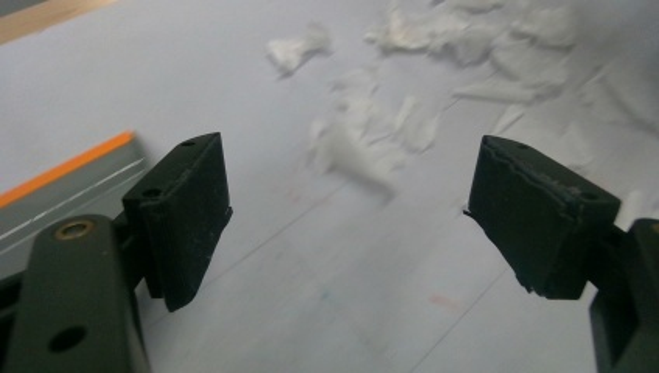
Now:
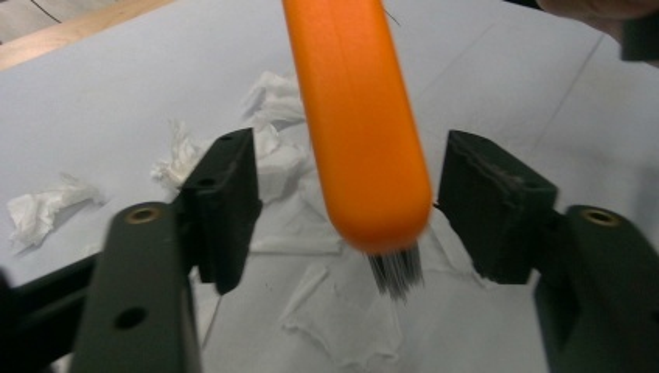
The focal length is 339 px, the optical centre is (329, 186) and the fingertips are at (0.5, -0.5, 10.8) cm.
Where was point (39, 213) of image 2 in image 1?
[288, 54]
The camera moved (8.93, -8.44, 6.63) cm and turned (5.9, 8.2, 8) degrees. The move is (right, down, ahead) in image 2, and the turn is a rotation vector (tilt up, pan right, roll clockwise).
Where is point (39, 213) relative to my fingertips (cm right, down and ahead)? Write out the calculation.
In image 1: (288, 54)
Lens distortion: small
Without the rotation = (288, 54) rotated by (-5.9, -8.2, -8) degrees = (224, 100)
Parallax in x = 224 - 39 = 185 px
Pixels from centre = 224 - 329 = -105 px
Depth = (focal length × move right - pixels from centre × move ahead) / parallax = (339 × 8.93 - (-105) × 6.63) / 185 = (3027.27 - (-696.15)) / 185 = 3723.42 / 185 = 20.1 cm
Right of the camera ≈ -17.4 cm
Down from the camera ≈ 1.6 cm
From the fingertips = (right, down, depth) - fingertips = (-17.4, 1.6, 20.1) - (0.5, -0.5, 10.8) = (-17.9, 2.1, 9.3) cm
Between the fingers? no
